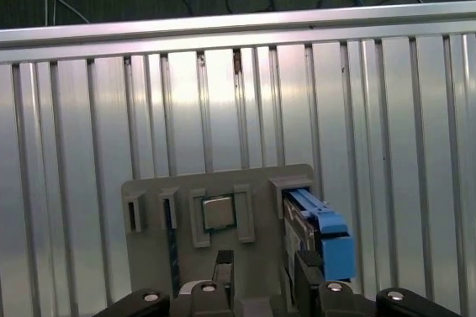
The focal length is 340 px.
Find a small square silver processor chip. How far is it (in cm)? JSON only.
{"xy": [217, 213], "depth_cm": 35.1}
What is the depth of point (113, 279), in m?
0.36
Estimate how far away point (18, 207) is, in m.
0.36
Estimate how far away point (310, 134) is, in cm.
37.2
